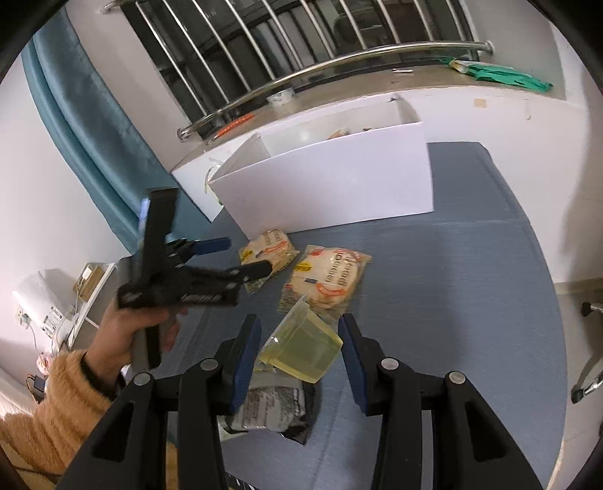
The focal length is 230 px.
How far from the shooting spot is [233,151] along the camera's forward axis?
1.794 feet

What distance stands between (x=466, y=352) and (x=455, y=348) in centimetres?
1.2

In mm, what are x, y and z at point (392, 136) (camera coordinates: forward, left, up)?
(198, -97, 127)

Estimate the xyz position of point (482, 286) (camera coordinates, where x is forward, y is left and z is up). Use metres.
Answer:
(0.170, -0.178, -0.025)

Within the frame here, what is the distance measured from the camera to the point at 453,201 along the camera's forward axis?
0.25 metres

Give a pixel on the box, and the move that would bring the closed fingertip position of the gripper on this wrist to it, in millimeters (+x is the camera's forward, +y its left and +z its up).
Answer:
(332, 189), offset (139, -41, 123)

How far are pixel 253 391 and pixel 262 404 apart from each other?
0.49 inches

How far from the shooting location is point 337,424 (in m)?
0.15

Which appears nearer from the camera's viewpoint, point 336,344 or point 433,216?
point 336,344

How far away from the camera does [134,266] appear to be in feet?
0.58

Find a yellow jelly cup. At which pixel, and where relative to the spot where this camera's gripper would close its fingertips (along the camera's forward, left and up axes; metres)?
(302, 349), offset (-0.023, -0.001, -0.006)

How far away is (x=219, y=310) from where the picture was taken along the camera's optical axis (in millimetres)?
296

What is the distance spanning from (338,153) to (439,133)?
0.31 m

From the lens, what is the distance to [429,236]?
0.23 m

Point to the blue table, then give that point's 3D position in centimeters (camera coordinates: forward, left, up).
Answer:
[471, 302], at (16.7, -16.2, -3.8)

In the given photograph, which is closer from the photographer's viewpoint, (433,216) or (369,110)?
(433,216)

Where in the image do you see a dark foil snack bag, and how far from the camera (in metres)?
(271, 411), 0.147 metres

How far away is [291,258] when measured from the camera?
0.29 meters

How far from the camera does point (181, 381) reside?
0.07 m

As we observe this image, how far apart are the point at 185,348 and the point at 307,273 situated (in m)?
0.20

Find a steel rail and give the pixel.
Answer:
(338,60)

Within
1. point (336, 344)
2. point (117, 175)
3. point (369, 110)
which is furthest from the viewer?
point (117, 175)
